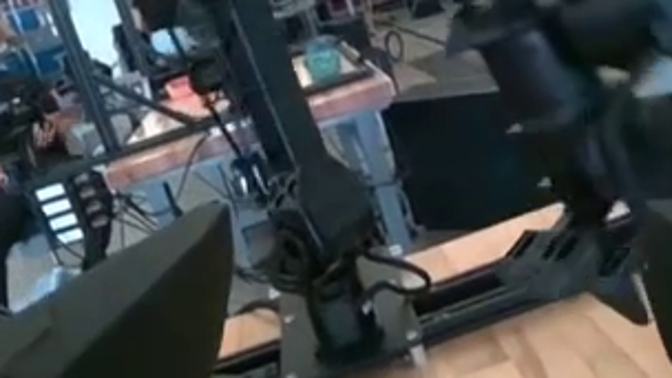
| camera depth of point (142,160) | 1.9m. |
| point (507,23) distance to camera | 0.4m. |
| point (219,222) distance from lens | 0.1m. |
| point (100,93) z distance from camera | 2.0m. |
| sensor-to-point (593,58) distance | 0.4m. |
| point (390,202) camera depth | 2.2m. |
